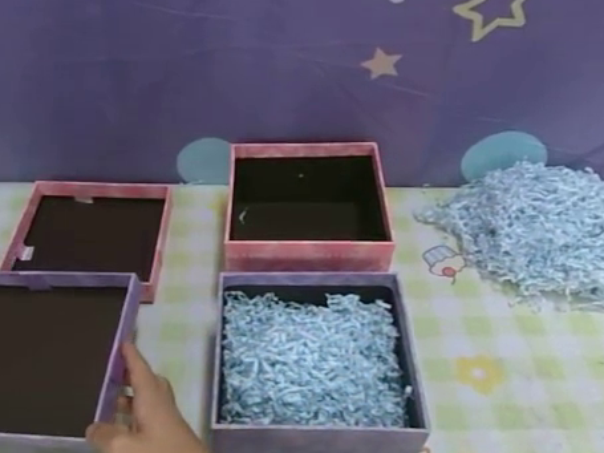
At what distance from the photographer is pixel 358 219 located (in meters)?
0.685

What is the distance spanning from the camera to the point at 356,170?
670mm

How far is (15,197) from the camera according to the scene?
68.9 cm

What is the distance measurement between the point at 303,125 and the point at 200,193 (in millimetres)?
147

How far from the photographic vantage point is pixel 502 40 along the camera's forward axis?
1.909ft

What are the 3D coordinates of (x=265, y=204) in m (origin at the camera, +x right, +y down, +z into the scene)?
(-0.041, -0.027, 0.688)

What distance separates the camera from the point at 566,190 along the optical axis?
61.1 cm

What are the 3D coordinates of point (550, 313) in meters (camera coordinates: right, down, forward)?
(0.226, 0.089, 0.620)

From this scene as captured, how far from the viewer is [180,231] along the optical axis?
0.677m

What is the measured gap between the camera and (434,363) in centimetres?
57.6

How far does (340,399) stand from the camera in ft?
1.538

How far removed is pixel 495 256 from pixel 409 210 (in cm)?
11.2

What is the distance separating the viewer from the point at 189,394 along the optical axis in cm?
53.4

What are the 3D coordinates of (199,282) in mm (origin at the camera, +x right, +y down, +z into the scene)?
(-103, 62, 630)
